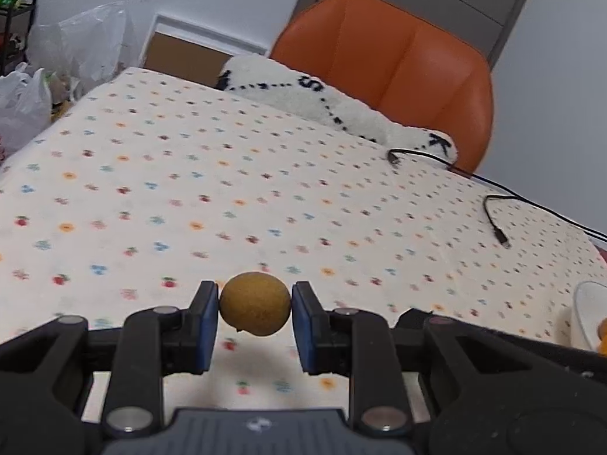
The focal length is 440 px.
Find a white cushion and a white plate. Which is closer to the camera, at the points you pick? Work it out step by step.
White cushion: pixel (338, 106), depth ≈ 78.5 cm
White plate: pixel (598, 316), depth ≈ 31.3 cm
Comparison: 31.3 < 78.5
Answer: white plate
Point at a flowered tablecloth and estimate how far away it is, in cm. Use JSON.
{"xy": [204, 202], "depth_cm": 29.0}
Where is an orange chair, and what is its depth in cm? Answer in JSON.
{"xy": [402, 70], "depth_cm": 85.8}
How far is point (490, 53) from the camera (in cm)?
160.0
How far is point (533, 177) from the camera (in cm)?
126.7
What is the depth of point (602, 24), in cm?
102.4
